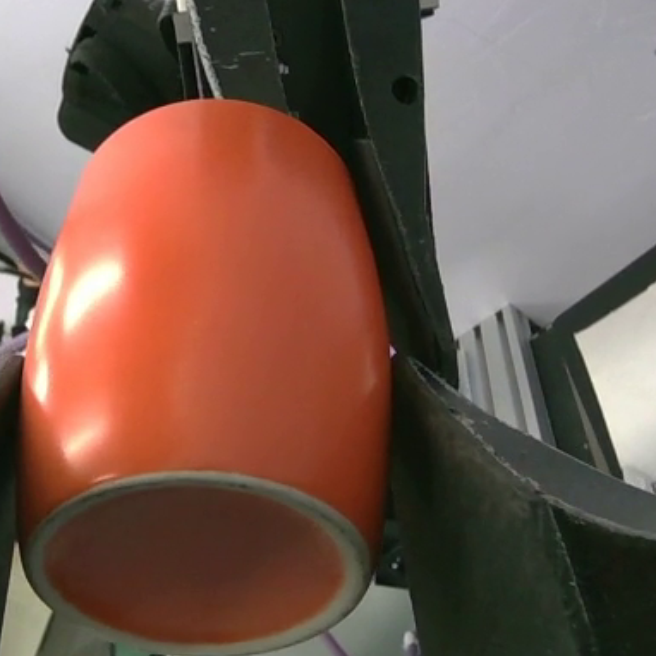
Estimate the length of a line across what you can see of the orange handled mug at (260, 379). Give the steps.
Real span ≈ 6.4 cm
Opposite edges: (25, 370), (389, 385)
Span in the image = √((389 - 25)² + (385 - 370)²) = 364 px
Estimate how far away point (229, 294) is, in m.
0.110
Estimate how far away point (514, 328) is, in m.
0.680
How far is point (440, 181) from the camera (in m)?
0.645
